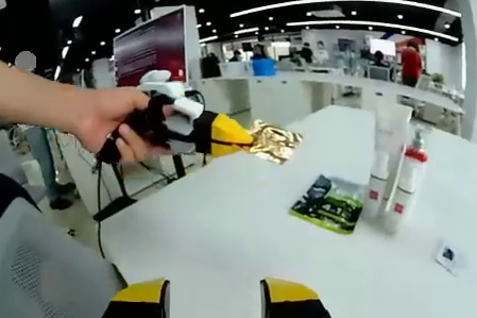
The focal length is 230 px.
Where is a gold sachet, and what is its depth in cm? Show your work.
Pixel: (274, 144)
Opposite edges: (253, 136), (292, 150)
Size in the image = √((292 - 253)² + (150 - 136)²) = 41 px
Real size ≈ 4.7 cm
Depth = focal length × real size / size in the image = 230 × 4.7 / 41 = 26.4 cm
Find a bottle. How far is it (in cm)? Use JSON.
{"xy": [407, 193], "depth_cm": 22.0}
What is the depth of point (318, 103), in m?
2.795
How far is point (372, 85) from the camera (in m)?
1.952
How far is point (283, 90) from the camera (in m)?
2.622
